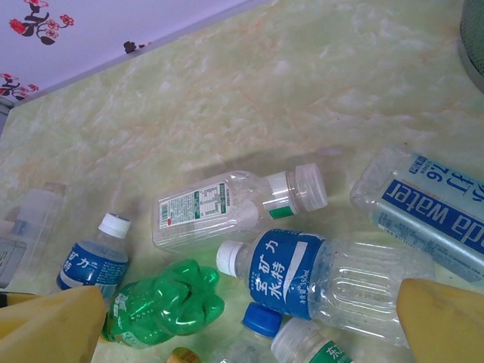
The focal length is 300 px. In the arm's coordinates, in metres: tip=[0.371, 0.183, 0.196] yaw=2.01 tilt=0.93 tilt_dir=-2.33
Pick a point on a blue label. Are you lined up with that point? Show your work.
Blue label: pixel (286, 272)
Where the gripper would land if it went straight down: (333, 301)
Offset right in the picture ≈ -0.028 m
Offset up in the picture ≈ 0.020 m
Picture right, in the arm's axes = (cos(yaw), sin(yaw)) = (cos(2.01), sin(2.01)) = (-0.425, 0.905)
Picture up, in the arm's axes = (-sin(yaw), cos(yaw)) = (-0.905, -0.425)
Move = offset right × picture right + offset up × picture up = -0.028 × (-0.425, 0.905) + 0.020 × (-0.905, -0.425) = (-0.006, -0.034) m
New position = tip + move = (0.371, 0.183) + (-0.006, -0.034) = (0.365, 0.149) m
Distance to move = √((-0.006)² + (-0.034)²) = 0.035 m
Lined up (within 0.02 m)? 0.035 ≥ 0.02, so no
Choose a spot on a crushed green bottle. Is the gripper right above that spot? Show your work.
Crushed green bottle: pixel (166, 302)
Where the gripper would land if it went straight down: (333, 301)
Offset right in the picture ≈ -0.139 m
Offset up in the picture ≈ 0.003 m
Picture right, in the arm's axes = (cos(yaw), sin(yaw)) = (cos(2.01), sin(2.01)) = (-0.425, 0.905)
Picture up, in the arm's axes = (-sin(yaw), cos(yaw)) = (-0.905, -0.425)
Move = offset right × picture right + offset up × picture up = -0.139 × (-0.425, 0.905) + 0.003 × (-0.905, -0.425) = (0.056, -0.127) m
New position = tip + move = (0.371, 0.183) + (0.056, -0.127) = (0.427, 0.056) m
Distance to move = √(0.056² + (-0.127)²) = 0.139 m
Lined up (within 0.02 m)? 0.139 ≥ 0.02, so no
